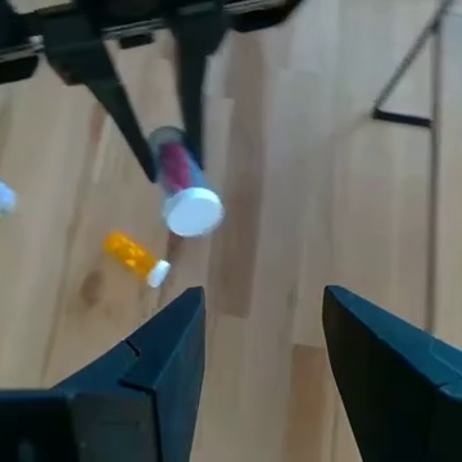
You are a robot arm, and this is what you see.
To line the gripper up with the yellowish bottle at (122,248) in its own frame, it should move 11.5 cm left and 10.0 cm down.
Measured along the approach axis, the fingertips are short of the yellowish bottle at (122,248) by 27.1 cm.
